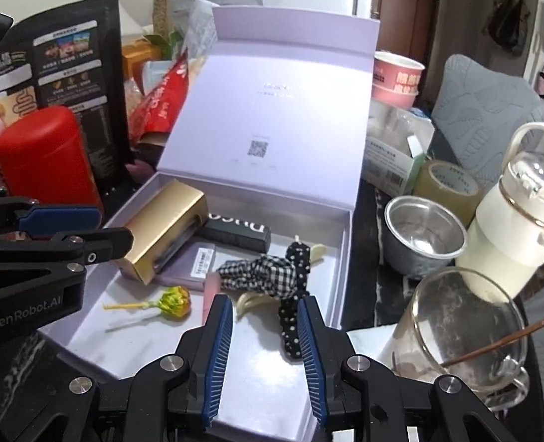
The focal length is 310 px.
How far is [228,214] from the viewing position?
344mm

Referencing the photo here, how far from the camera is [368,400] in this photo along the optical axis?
61mm

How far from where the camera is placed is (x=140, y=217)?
0.27 metres

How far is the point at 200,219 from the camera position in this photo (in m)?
0.30

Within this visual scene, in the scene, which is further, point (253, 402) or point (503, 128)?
point (503, 128)

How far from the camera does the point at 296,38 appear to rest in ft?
1.19

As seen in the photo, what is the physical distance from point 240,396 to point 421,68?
1.549 ft

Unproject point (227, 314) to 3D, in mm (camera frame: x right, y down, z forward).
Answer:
(-17, 36, 112)

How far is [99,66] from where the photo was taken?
29.7 cm

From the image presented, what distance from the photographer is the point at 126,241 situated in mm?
162

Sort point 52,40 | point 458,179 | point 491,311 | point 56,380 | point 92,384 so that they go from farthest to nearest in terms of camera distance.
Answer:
1. point 458,179
2. point 52,40
3. point 56,380
4. point 491,311
5. point 92,384

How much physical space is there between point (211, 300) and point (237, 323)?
1.30 inches

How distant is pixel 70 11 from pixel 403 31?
12.531ft

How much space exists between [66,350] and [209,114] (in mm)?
290

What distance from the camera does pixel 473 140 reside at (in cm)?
54.6

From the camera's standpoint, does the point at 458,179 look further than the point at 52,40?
Yes

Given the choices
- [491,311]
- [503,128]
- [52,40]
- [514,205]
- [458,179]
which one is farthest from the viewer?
[503,128]

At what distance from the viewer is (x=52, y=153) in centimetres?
23.7

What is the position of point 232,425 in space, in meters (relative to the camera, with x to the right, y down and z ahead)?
(-0.022, 0.116, 0.145)

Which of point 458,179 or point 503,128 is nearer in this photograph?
point 458,179

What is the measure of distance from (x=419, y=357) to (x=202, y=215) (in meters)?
0.23

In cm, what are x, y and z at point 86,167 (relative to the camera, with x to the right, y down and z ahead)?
(-20.5, -6.0, 29.2)

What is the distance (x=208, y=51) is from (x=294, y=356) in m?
0.47
